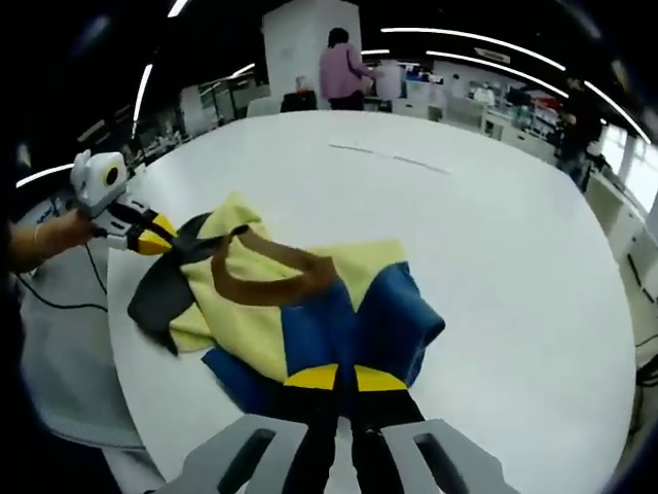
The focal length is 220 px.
Question: How far away from the viewer does the garment located at (x=308, y=309) sit? Use inches. Round it. Just the number.
Answer: 5

Question: Along the optical axis, what's the offset from the spot at (x=313, y=324) to the spot at (x=419, y=221)? Use inches. Round it. Just the number.
Answer: 4

Question: dist the spot at (x=472, y=138) to the garment located at (x=308, y=309)? Use inches. Round it. Just the number.
Answer: 32

Question: Measured from the camera, is the spot at (x=425, y=294) farther than the spot at (x=303, y=118)? (Y/N)
Answer: N

Question: Depth comparison between the spot at (x=432, y=238) and the spot at (x=508, y=143): which is farther?
Answer: spot at (x=508, y=143)

Question: Checking: how far is the spot at (x=472, y=138) from my camera right now? Use inches. Round it. Just the number.
Answer: 23

Question: how far between the spot at (x=432, y=238) and the spot at (x=508, y=143)
Use inches. Round it. Just the number.
Answer: 83

